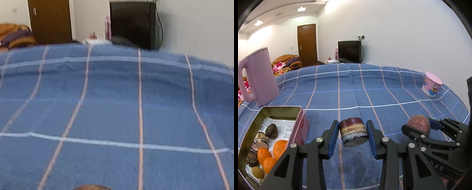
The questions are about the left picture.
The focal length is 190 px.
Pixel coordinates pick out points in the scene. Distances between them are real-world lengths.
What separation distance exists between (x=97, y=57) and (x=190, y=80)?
163 millimetres

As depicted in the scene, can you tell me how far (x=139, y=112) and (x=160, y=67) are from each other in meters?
0.099

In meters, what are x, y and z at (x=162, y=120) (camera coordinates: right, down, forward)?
(0.061, 0.032, 0.252)

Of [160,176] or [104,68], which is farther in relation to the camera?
[104,68]

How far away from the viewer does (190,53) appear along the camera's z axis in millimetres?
1336

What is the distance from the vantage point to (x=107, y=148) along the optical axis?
0.650 feet

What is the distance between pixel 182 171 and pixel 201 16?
4.152 ft

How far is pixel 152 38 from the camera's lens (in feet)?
4.992

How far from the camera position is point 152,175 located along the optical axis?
167mm

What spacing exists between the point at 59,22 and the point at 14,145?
14.390 ft

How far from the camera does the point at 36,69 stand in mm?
339

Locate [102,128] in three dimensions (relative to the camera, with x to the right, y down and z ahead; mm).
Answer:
(-18, 41, 230)

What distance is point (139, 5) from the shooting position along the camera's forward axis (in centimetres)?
152.7

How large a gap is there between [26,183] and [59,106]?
14.1 cm

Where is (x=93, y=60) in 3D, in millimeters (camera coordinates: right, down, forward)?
(-39, -63, 335)

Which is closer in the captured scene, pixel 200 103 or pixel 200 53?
pixel 200 103

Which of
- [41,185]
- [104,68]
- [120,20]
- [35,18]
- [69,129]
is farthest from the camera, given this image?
[35,18]

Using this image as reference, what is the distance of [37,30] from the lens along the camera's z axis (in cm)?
389.3

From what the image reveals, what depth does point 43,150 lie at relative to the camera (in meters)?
0.190

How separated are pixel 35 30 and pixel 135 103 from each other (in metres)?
4.262

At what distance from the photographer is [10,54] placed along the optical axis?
36.7cm

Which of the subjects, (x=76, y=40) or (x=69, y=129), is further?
(x=76, y=40)

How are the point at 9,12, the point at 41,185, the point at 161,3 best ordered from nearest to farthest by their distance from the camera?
the point at 41,185 → the point at 161,3 → the point at 9,12
